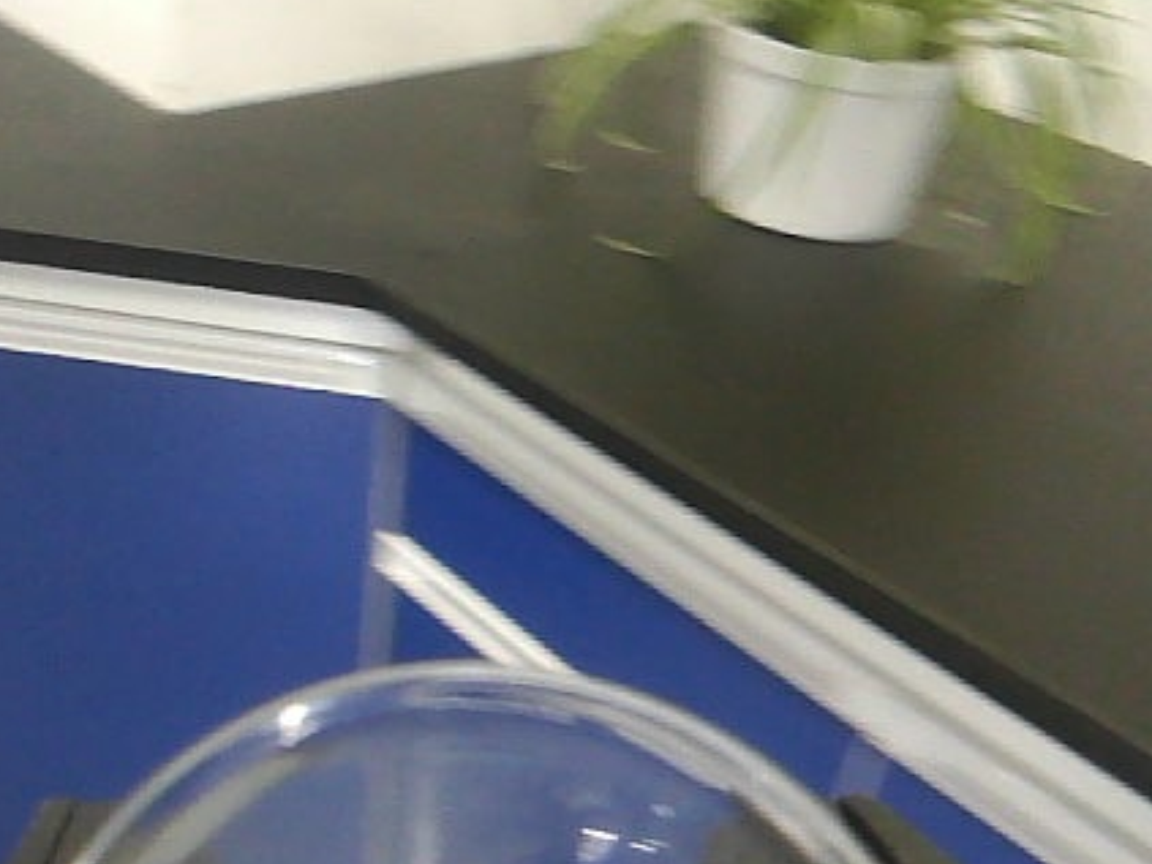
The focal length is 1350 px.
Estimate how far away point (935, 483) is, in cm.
71.4
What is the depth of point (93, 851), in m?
0.105
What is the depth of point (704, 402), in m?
0.774
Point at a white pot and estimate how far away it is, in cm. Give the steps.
Location: (818, 143)
Endpoints: (704, 121), (932, 160)
Apparent size = √((932 - 704)² + (160 - 121)²) = 231 px
Real size ≈ 16.4 cm
Depth = focal length × real size / apparent size = 1350 × 16.4 / 231 = 95.8 cm
